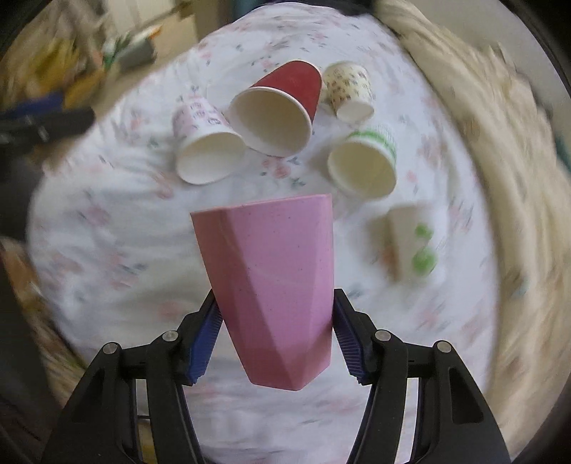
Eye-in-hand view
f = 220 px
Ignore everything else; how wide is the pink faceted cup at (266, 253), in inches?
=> I'd say 1.9 in.
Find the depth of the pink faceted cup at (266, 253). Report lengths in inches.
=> Its depth is about 2.9 in.
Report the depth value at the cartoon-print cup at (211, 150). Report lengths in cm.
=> 18.9 cm.
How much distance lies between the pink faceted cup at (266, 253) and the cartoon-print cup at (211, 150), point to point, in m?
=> That's roughly 0.155 m.
